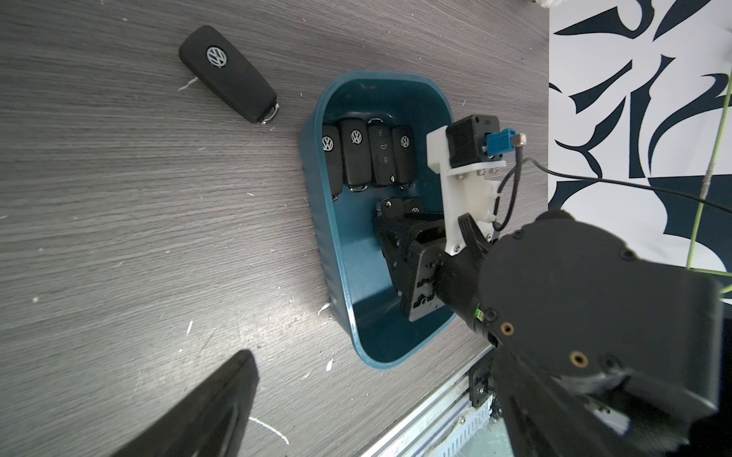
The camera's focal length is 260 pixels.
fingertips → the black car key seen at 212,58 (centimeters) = 22
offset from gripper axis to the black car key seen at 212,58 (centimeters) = left: 11, up: 10
